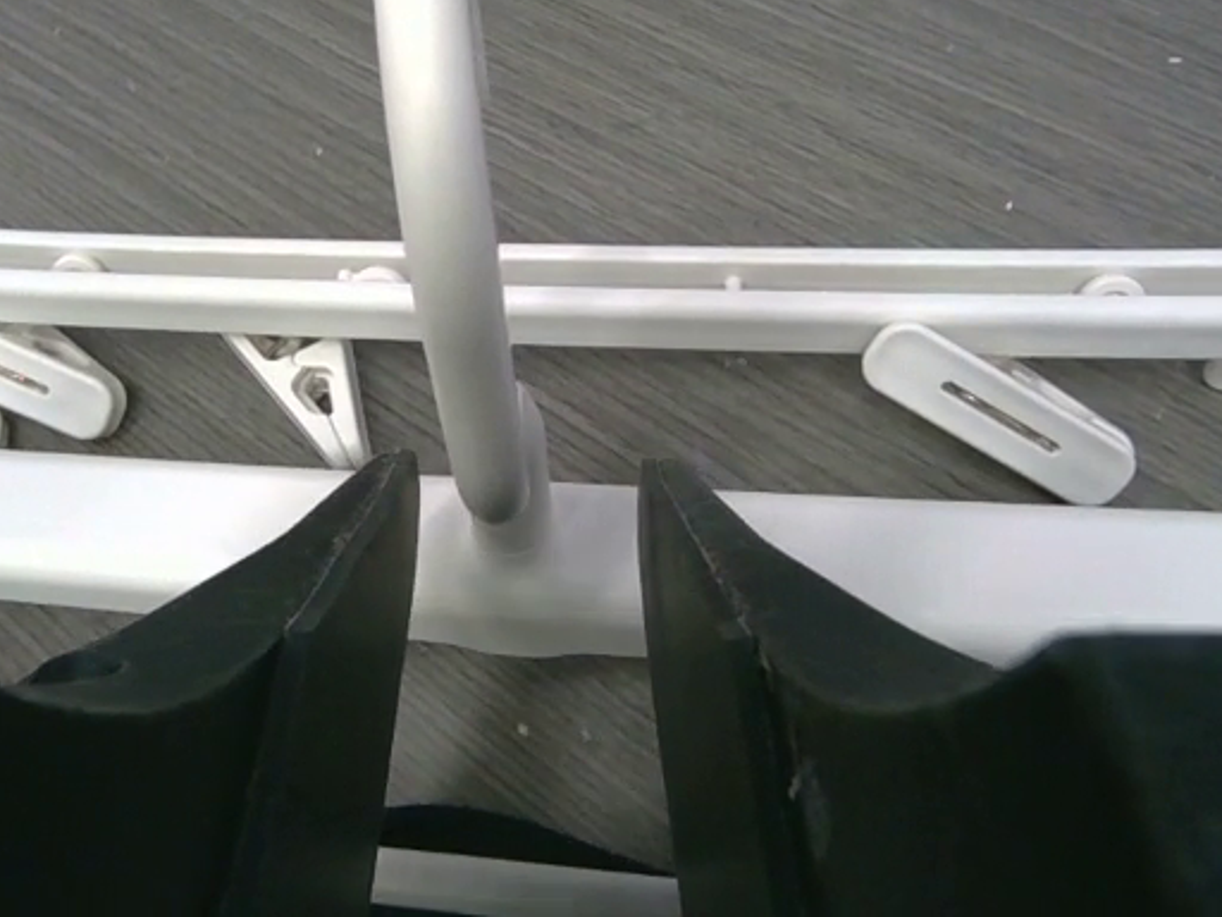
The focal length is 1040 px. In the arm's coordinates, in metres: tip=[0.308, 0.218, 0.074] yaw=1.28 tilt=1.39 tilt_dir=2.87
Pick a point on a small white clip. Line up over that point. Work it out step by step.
Small white clip: at (979, 397)
Where the gripper would land: (520, 482)
Offset right in the image: about 0.079 m
Offset up in the image: about 0.028 m
Image right, in the arm's axes = (cos(yaw), sin(yaw)) = (cos(1.28), sin(1.28)) = (0.287, 0.958)
Image up, in the arm's axes = (-sin(yaw), cos(yaw)) = (-0.958, 0.287)
Move = offset right * image right + offset up * image up = 0.079 * (0.287, 0.958) + 0.028 * (-0.958, 0.287) = (-0.004, 0.084) m
Target = tip + move = (0.308, 0.218) + (-0.004, 0.084) = (0.304, 0.302) m
Length of the move = sqrt((-0.004)^2 + 0.084^2) = 0.084 m
Already lined up (within 0.02 m)? 0.084 >= 0.02, so no
